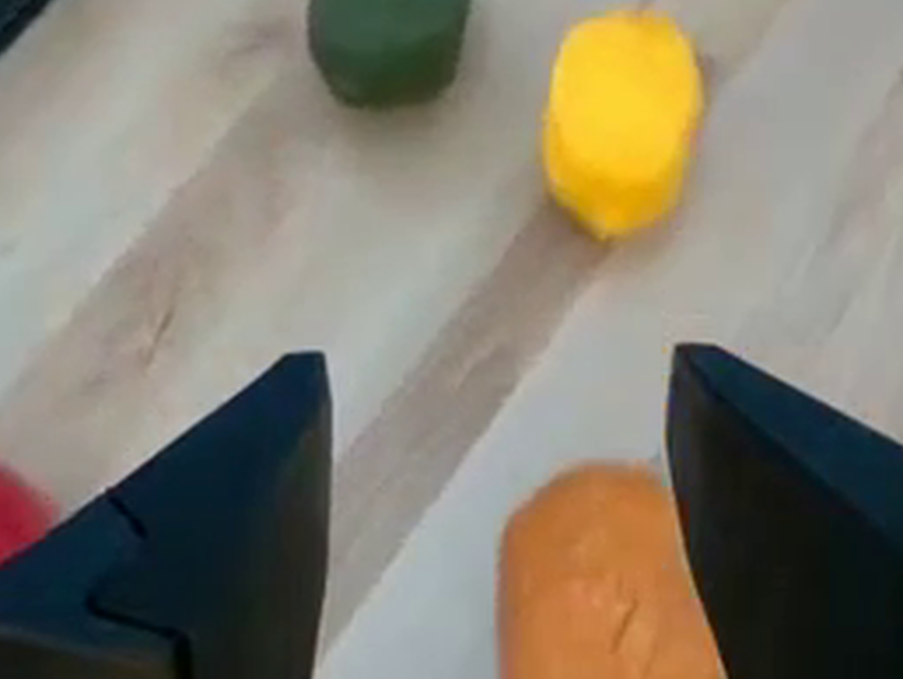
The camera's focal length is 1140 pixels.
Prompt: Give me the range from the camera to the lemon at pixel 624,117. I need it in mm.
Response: 323 mm

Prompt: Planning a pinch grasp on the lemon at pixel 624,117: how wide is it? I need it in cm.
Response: 4.4 cm

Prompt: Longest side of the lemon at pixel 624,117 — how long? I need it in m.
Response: 0.068 m

